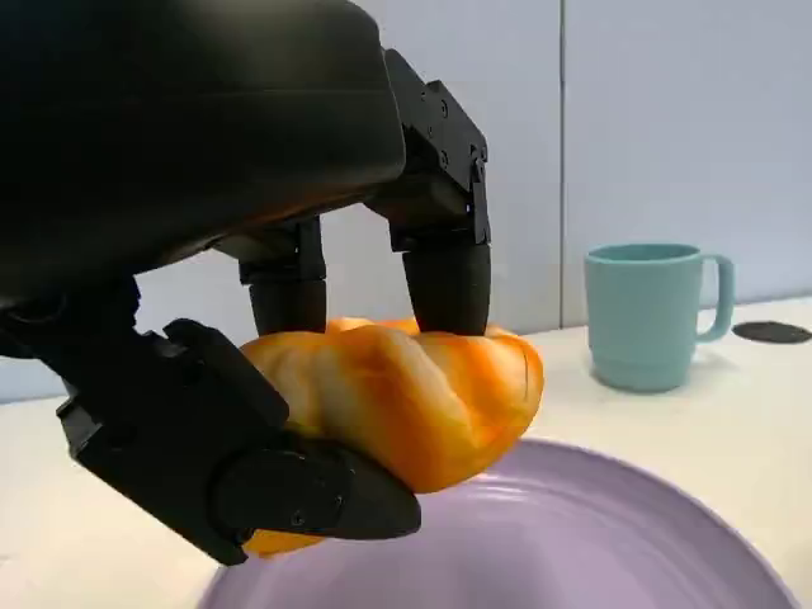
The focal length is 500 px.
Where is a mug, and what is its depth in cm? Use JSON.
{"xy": [643, 286], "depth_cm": 31.0}
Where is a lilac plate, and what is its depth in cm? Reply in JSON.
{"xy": [562, 527], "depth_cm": 21.9}
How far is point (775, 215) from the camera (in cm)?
46.2
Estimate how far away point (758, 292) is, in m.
0.491
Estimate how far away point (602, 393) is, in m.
0.344
